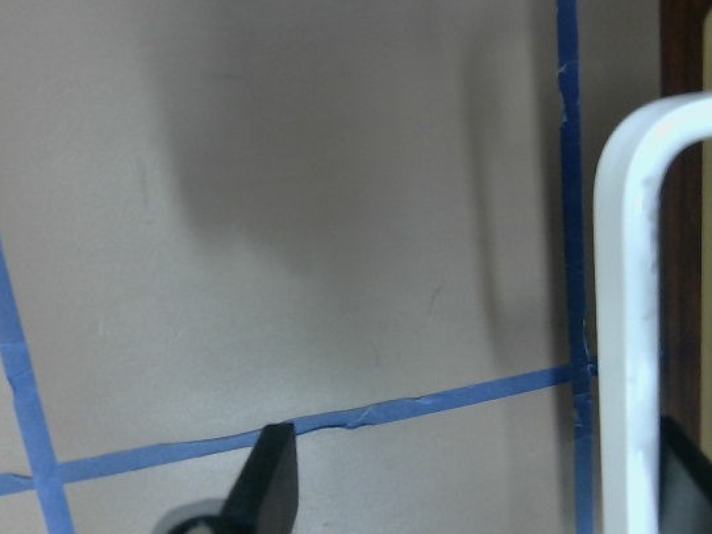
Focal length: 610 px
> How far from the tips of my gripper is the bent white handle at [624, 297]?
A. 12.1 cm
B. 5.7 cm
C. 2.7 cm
B
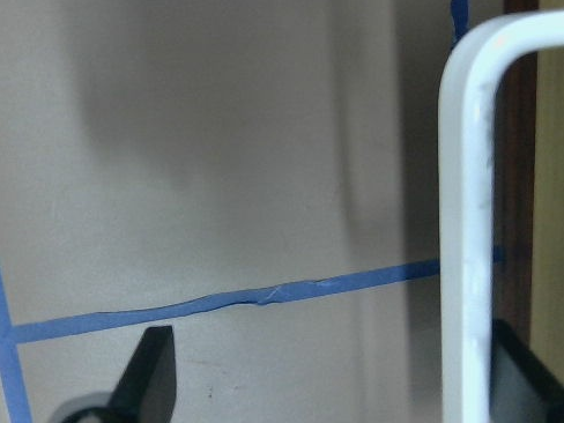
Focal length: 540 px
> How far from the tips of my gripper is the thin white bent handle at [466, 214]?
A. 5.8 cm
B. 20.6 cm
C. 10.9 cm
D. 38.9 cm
A
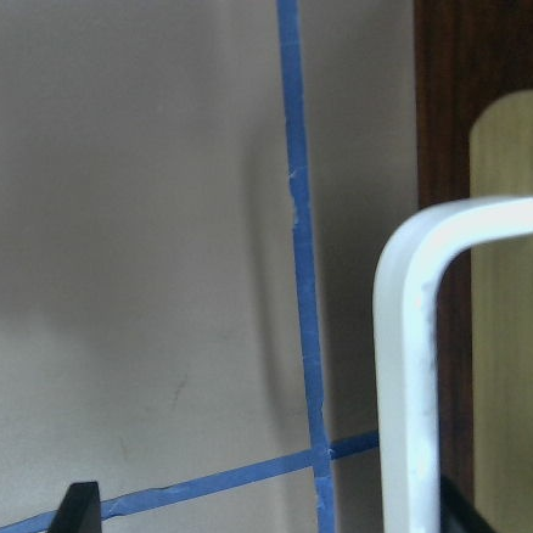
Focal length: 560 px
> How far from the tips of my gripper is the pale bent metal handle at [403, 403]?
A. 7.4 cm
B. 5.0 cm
B
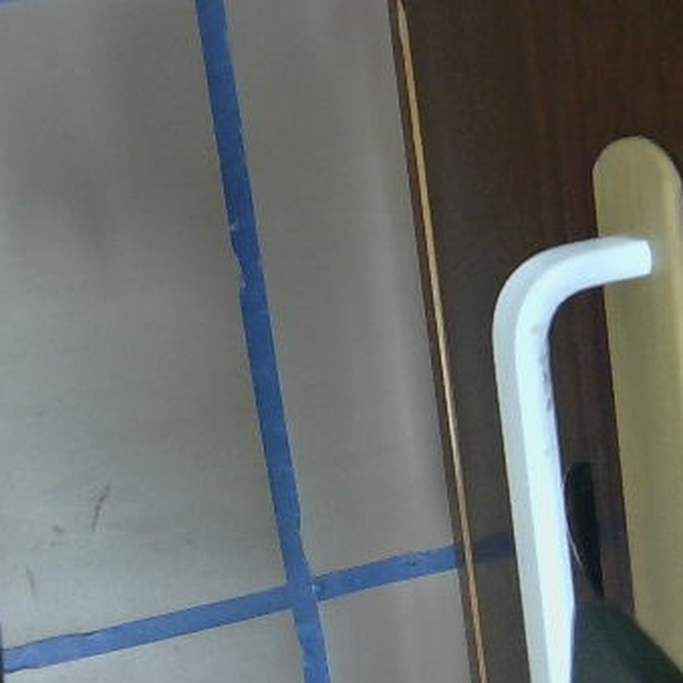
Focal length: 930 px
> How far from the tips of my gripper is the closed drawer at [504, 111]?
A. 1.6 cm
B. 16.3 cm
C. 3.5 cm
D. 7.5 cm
B
